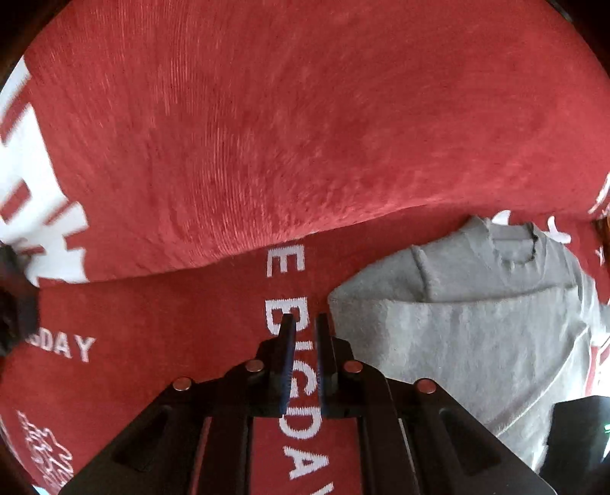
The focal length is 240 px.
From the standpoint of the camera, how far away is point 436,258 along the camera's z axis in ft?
0.891

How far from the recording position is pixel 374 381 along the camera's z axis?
0.074 meters

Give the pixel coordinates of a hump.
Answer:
[305,114]

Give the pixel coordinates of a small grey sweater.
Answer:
(477, 324)

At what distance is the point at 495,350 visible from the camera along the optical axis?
182 mm
